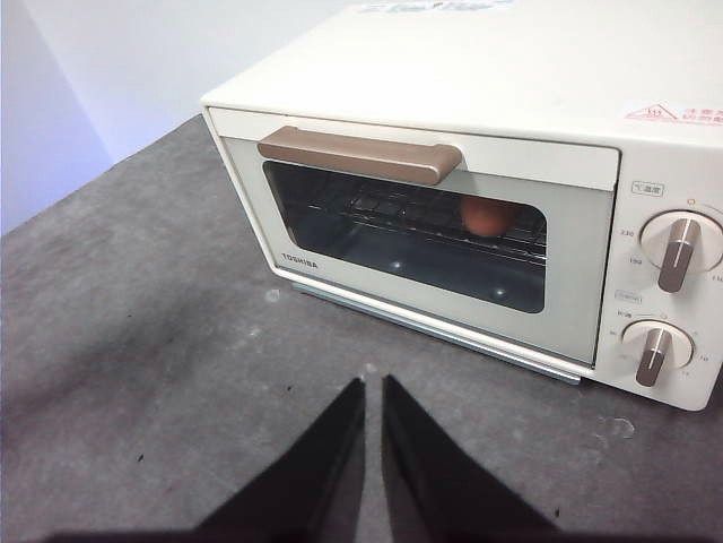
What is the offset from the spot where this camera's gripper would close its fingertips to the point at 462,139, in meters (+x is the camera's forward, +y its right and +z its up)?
(0.154, 0.049, 0.101)

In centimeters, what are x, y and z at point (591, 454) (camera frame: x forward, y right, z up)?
(33.1, 14.3, -11.9)

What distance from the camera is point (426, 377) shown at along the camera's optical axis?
0.401 meters

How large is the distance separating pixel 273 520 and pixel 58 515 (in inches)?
15.59

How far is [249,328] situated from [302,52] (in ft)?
0.813

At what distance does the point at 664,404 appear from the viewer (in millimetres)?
347

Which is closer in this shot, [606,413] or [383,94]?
[383,94]

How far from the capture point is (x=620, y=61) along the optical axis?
286mm

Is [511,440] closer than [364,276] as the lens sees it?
Yes

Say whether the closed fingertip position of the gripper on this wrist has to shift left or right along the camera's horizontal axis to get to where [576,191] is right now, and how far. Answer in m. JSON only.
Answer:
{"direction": "right", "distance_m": 0.104}

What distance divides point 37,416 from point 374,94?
15.60 inches

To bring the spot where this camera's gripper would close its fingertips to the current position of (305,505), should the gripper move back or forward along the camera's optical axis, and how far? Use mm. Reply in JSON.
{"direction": "back", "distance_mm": 52}

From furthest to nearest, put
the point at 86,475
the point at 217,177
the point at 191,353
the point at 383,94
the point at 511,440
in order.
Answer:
the point at 217,177
the point at 191,353
the point at 86,475
the point at 511,440
the point at 383,94

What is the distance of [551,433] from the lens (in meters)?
0.346

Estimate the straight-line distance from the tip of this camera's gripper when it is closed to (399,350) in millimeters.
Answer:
307

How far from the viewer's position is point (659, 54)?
0.929ft

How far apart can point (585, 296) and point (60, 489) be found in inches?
15.72

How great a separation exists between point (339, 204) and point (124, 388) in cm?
25.9

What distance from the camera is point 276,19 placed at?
2.805 feet

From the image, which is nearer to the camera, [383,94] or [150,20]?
[383,94]

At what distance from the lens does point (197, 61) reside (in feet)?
3.313

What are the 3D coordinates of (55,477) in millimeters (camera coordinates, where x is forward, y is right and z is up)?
(393, -243, -160)

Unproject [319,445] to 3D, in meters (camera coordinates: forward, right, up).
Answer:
(0.088, -0.009, -0.030)

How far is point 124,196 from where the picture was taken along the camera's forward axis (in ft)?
2.423

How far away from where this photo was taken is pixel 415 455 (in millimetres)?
83

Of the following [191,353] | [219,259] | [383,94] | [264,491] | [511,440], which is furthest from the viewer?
[219,259]

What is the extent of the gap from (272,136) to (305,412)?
0.209m
